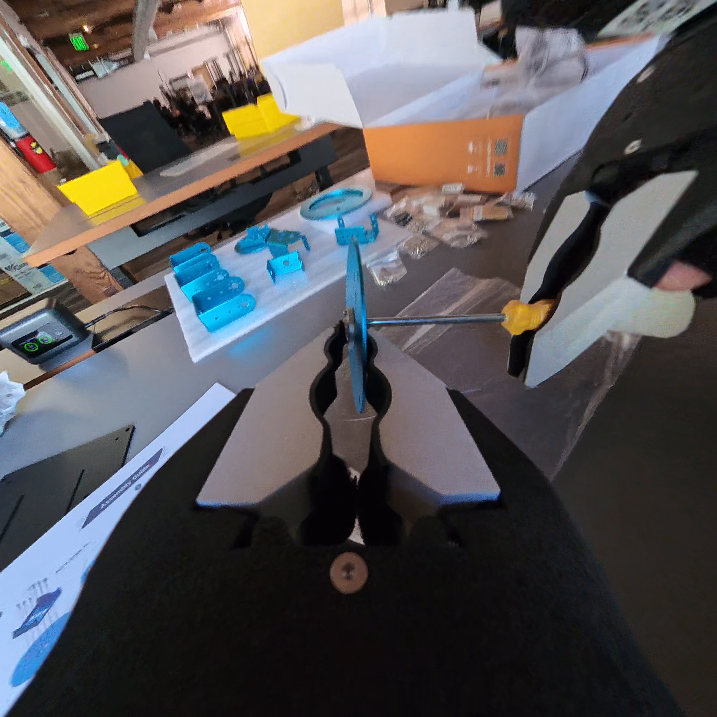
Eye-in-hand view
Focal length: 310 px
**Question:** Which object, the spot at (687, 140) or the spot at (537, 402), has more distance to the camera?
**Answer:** spot at (537, 402)

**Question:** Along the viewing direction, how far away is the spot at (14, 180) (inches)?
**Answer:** 65.2

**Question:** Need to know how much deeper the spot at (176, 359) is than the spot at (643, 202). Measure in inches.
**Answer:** 8.9

